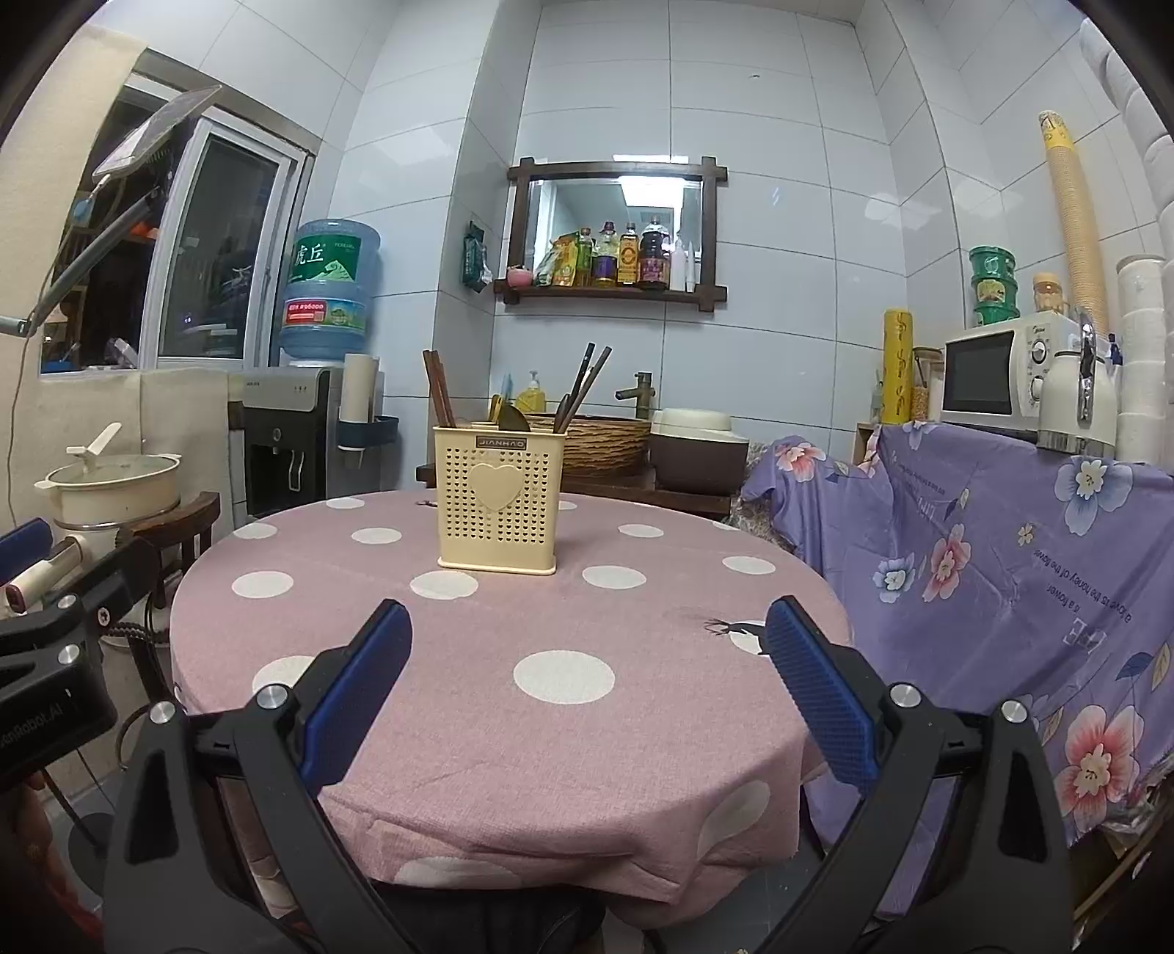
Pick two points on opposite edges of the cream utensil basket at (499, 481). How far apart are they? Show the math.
True size ≈ 13.1 cm
Edge pixels: (437, 496), (557, 504)
Apparent size = √((557 − 437)² + (504 − 496)²) = 120 px
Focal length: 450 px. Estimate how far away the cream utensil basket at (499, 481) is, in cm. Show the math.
Depth = focal length × true size ÷ apparent size = 450 × 13.1 ÷ 120 = 49.1 cm
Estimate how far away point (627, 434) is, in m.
1.113
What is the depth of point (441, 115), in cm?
103.2
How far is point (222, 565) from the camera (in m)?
0.378
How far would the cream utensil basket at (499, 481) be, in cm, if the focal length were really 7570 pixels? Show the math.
Depth = focal length × true size ÷ apparent size = 7570 × 13.1 ÷ 120 = 826.4 cm
